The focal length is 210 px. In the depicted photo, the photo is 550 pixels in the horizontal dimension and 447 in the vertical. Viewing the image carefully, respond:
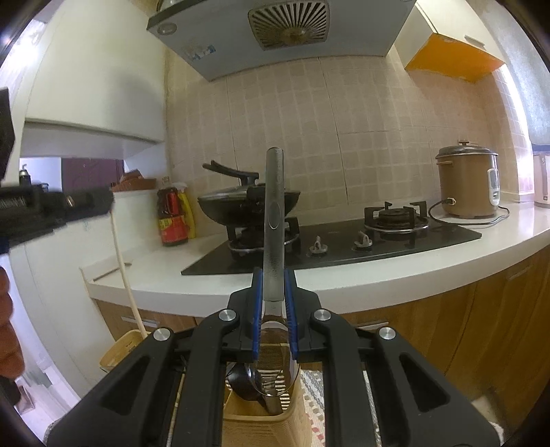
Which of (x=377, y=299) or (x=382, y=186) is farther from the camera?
(x=382, y=186)

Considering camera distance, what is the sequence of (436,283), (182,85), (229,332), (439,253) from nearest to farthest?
(229,332) < (436,283) < (439,253) < (182,85)

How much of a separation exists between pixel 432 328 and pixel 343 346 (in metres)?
0.418

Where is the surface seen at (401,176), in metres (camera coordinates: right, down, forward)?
(0.555, -0.205, 0.782)

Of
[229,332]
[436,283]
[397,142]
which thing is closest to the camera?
[229,332]

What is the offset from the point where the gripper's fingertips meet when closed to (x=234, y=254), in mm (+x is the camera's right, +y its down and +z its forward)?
(-103, 44, 422)

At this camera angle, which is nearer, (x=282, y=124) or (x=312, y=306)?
(x=312, y=306)

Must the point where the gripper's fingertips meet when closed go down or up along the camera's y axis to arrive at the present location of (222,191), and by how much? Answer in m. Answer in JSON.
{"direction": "up", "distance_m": 0.124}

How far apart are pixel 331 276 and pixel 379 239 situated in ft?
0.694

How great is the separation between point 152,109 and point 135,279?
0.809 m

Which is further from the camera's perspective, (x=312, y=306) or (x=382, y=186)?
(x=382, y=186)

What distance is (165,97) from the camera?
876 mm

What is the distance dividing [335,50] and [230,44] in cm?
46.5

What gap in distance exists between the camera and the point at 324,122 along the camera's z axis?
800 millimetres

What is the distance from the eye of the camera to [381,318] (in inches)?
12.01

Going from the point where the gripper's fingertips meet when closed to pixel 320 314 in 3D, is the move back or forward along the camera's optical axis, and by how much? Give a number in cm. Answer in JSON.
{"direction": "back", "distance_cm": 5.1}

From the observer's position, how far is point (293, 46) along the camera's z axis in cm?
67.0

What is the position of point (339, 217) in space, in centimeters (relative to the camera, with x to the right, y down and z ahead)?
(27.5, -2.6, 85.9)

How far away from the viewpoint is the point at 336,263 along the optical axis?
1.268 feet

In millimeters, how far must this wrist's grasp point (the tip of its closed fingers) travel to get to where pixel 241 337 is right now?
60

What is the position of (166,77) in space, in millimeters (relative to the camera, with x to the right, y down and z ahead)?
(-593, -812, 854)

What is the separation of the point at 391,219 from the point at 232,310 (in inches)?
22.76

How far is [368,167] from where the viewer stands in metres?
0.803

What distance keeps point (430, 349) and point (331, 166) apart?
74.1 cm

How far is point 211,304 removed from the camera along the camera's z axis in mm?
340

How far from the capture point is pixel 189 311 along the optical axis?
1.158ft

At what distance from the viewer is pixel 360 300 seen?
0.294 m
